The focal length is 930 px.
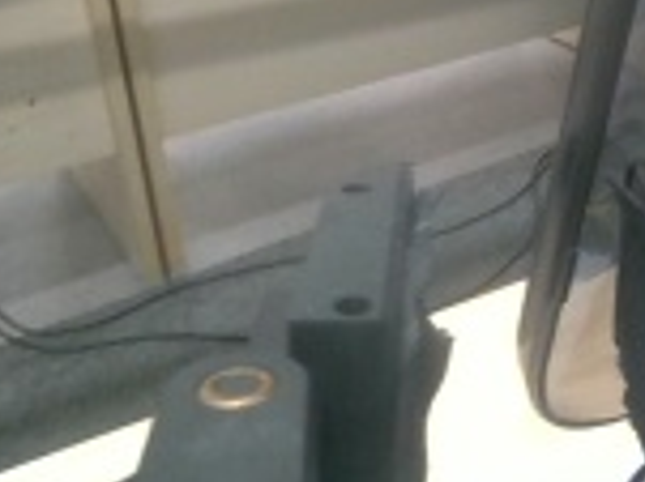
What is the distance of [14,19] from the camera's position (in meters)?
1.193

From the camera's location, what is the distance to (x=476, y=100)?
6.520 ft

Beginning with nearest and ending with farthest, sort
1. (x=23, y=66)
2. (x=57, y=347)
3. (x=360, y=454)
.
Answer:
1. (x=360, y=454)
2. (x=23, y=66)
3. (x=57, y=347)

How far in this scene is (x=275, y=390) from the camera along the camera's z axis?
0.073m

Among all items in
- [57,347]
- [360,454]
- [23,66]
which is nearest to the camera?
[360,454]

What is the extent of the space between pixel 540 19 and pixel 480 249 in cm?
42.4

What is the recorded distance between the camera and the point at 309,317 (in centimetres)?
8.1

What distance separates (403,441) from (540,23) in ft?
5.266

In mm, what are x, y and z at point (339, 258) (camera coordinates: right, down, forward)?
(2, 2, 90)

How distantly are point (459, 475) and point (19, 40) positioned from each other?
109.5 centimetres

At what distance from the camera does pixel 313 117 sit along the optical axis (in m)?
1.949

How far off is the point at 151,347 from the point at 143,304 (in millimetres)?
105

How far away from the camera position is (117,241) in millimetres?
1619

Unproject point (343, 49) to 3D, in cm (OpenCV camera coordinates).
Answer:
(3.7, -30.5, 145.5)

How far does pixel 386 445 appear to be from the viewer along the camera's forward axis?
0.082 m

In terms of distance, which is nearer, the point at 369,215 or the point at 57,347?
the point at 369,215

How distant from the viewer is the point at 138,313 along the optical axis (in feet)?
4.785

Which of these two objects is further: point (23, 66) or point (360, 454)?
point (23, 66)

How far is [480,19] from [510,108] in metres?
0.447

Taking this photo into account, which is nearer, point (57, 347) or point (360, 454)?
point (360, 454)

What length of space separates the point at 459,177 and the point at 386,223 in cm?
167.6

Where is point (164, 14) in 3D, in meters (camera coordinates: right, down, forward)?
(-0.216, -0.317, 1.302)

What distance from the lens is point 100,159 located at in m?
1.426
